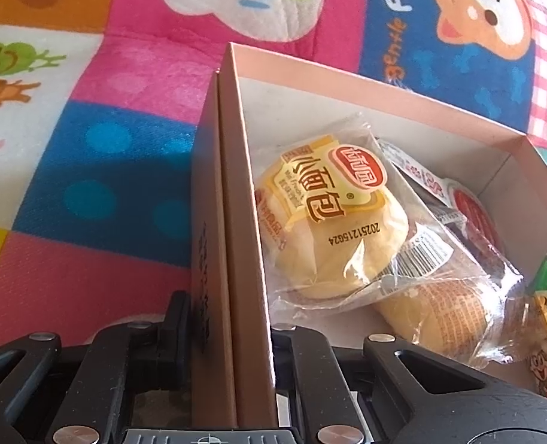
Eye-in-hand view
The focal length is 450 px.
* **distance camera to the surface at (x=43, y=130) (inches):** 7.9
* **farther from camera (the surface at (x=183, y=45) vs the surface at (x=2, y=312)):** surface at (x=183, y=45)
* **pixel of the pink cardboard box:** (x=385, y=103)
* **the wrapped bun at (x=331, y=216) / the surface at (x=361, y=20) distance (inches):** 9.7
